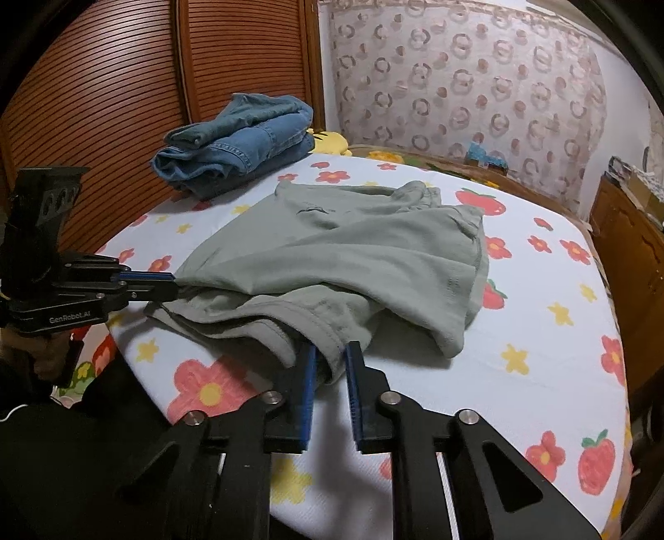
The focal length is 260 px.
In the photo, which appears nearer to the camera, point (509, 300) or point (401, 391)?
point (401, 391)

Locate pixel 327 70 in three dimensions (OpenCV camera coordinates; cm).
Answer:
(-1.8, -185.0, 171.0)

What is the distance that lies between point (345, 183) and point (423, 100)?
6.117 feet

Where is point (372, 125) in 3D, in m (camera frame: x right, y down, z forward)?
(0.367, -1.354, 1.934)

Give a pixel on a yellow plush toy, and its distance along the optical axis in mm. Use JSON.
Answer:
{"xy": [330, 141], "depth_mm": 1126}

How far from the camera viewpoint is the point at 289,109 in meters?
0.38

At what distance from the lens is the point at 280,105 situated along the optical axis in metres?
0.39

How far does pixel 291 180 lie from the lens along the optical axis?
0.39 m

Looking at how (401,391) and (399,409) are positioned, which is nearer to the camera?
(399,409)

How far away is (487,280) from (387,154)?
129.4 cm

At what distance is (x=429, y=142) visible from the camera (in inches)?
69.10

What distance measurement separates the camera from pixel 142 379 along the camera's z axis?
151 mm

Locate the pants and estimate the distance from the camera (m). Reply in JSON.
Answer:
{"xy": [332, 258], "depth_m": 0.169}

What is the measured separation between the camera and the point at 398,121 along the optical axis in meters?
1.78

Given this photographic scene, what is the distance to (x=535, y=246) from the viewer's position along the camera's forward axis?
24.5 centimetres

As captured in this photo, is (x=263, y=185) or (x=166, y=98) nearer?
(x=263, y=185)

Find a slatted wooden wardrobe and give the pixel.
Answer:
(104, 83)

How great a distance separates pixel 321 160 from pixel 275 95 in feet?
2.79

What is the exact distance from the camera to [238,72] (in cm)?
74.3

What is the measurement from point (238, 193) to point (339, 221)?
201mm
